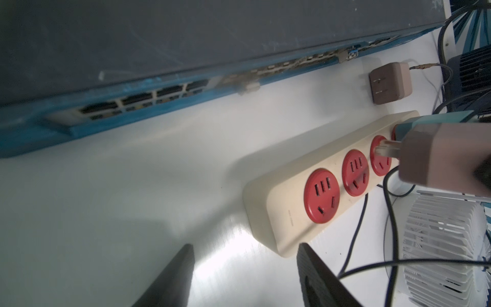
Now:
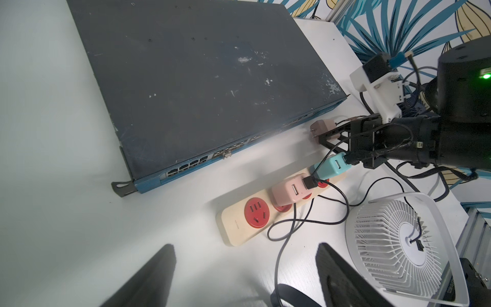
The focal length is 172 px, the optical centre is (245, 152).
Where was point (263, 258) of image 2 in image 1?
[289, 274]
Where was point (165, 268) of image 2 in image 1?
on the gripper
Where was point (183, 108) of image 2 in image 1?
out of view
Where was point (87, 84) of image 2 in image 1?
out of view
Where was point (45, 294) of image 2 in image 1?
out of view
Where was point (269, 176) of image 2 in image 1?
[312, 138]
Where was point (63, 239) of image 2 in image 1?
out of view
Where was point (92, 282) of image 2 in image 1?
out of view
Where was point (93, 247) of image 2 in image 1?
out of view
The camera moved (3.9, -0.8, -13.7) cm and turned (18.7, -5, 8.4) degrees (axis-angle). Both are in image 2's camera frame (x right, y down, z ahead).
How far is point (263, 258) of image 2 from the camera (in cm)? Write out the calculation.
Match in image 1: (289, 274)
Lens distortion: small, but non-square pixels can throw off triangulation
Estimated depth ≈ 24.1 cm
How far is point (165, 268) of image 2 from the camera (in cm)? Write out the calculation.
Match in image 1: it moves with the camera, so can't triangulate
Estimated depth ≈ 8.3 cm
